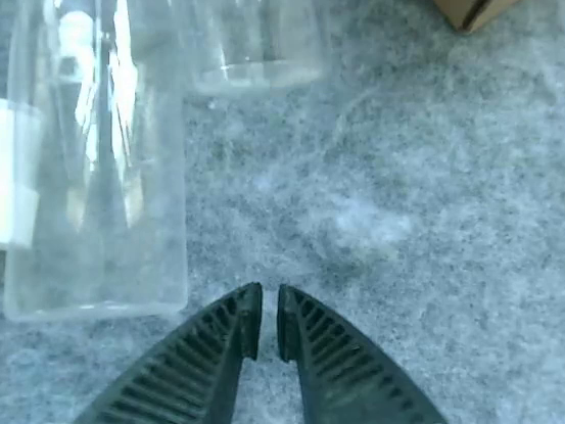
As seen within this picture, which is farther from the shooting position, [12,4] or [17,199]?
[12,4]

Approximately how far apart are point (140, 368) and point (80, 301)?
0.053m

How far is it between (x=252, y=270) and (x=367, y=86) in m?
0.067

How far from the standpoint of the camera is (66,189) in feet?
0.465

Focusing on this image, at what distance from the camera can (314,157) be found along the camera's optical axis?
0.141 metres

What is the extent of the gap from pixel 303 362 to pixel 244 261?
4.5 centimetres

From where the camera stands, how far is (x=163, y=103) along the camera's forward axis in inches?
5.75

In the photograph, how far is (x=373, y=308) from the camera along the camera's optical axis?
134 mm

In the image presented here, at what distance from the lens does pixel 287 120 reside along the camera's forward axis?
0.471ft

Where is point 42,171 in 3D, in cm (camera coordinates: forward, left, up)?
(14.2, 7.2, 1.2)

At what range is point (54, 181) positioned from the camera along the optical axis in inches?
5.58

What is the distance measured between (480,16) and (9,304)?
0.163 m

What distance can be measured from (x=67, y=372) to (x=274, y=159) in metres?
0.086

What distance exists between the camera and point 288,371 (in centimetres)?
13.3

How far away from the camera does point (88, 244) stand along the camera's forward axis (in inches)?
5.51

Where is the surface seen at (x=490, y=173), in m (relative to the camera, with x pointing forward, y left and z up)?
(0.138, -0.063, 0.012)

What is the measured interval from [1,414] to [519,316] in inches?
5.95

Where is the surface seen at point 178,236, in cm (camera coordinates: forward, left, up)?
(13.9, 3.1, -0.7)

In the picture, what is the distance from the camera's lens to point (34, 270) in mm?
139
